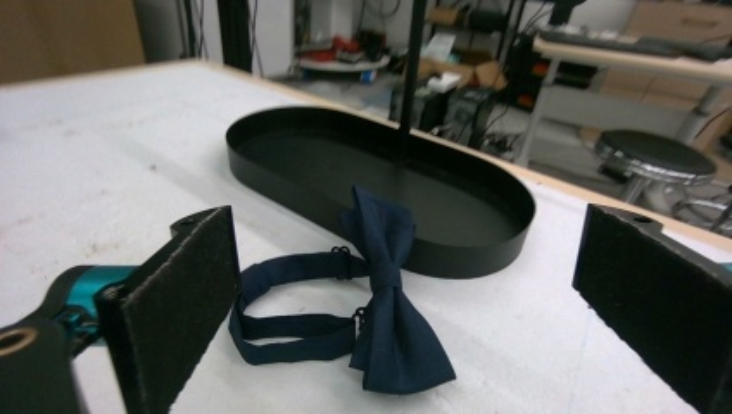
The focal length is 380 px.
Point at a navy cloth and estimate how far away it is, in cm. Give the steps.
Pixel: (399, 357)
Opposite edges: (230, 331), (402, 286)
Apparent size = sqrt((402 - 230)^2 + (331 - 286)^2) = 178 px
Physical size: about 9.3 cm
Depth = focal length * physical size / apparent size = 380 * 9.3 / 178 = 19.9 cm
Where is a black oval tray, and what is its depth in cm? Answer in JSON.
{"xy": [306, 150], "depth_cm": 40.2}
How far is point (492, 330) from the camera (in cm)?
22.5
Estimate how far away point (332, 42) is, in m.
2.962
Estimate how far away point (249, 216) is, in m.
0.298
